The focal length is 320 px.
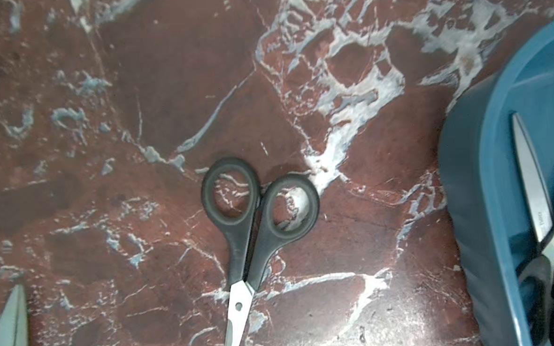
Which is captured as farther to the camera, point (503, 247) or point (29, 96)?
point (29, 96)

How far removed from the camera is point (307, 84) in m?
0.178

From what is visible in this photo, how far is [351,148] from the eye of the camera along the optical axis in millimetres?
178

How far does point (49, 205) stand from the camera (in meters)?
0.188

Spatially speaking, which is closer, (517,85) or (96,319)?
(517,85)

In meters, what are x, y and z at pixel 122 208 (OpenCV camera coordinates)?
(-0.083, 0.019, 0.186)

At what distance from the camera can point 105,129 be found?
185 mm

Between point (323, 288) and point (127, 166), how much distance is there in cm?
12.7

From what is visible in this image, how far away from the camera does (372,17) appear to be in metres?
0.175

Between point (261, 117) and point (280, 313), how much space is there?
4.21 inches

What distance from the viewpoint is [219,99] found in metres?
0.181

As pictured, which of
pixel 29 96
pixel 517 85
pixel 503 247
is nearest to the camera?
pixel 503 247

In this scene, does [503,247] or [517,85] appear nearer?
[503,247]

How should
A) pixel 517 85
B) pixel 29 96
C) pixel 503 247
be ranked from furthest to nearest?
1. pixel 29 96
2. pixel 517 85
3. pixel 503 247

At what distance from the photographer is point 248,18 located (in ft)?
0.587

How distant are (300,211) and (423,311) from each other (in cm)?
9.6

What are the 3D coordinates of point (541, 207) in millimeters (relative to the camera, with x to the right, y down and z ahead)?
(156, 19, 165)

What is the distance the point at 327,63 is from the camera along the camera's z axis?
17.7 centimetres

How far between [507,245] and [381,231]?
0.242 feet

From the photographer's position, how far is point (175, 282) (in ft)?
0.611

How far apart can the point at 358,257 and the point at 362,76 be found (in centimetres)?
9.7

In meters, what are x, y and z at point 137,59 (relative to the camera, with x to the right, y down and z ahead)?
(-0.071, -0.055, 0.183)

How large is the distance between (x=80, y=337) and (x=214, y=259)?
0.086 m
